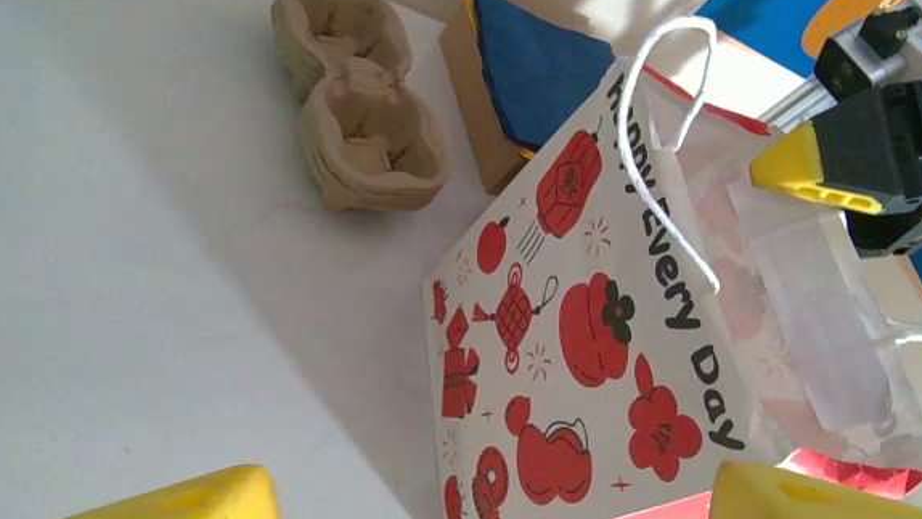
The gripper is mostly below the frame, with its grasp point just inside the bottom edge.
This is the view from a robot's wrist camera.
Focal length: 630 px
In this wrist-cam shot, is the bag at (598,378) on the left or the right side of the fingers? right
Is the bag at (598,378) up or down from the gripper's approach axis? Down.
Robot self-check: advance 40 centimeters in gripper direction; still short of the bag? No.
